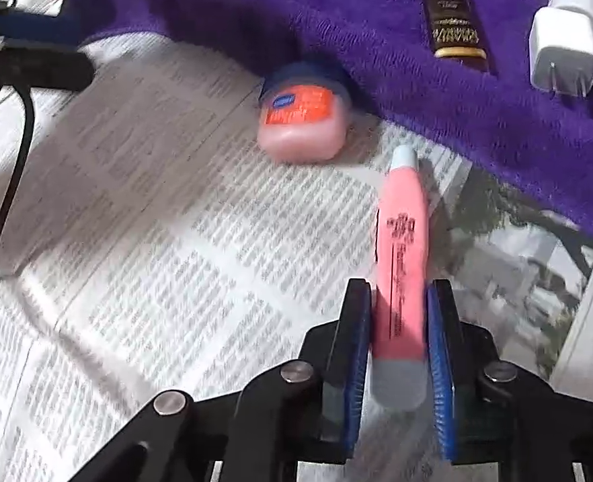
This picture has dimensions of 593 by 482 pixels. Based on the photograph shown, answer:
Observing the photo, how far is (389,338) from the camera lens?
0.114m

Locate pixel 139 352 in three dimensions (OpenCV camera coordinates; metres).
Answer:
(-0.057, 0.040, 0.137)

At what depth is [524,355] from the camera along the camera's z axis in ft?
0.360

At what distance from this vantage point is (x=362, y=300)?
109 millimetres

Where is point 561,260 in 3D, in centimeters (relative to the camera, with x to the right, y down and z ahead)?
(8.7, 0.9, 11.8)

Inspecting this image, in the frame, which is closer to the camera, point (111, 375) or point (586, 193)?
point (586, 193)

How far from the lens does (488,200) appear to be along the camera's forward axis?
134 millimetres

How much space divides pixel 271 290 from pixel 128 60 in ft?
0.566

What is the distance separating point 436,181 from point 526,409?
0.312ft

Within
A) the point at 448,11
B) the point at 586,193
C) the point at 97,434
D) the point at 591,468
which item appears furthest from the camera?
the point at 448,11

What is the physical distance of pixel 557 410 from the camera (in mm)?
61

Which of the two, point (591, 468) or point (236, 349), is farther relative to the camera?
point (236, 349)

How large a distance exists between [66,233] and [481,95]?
0.176m

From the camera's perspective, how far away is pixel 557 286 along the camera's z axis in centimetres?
11.5

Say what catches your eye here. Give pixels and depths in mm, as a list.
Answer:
- small pink jar (303, 122): 139 mm
- pink tube (401, 247): 122 mm
- white charger plug (563, 42): 119 mm
- dark gold-trimmed tube (452, 29): 153 mm

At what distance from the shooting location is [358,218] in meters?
0.143

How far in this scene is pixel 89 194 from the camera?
175 millimetres
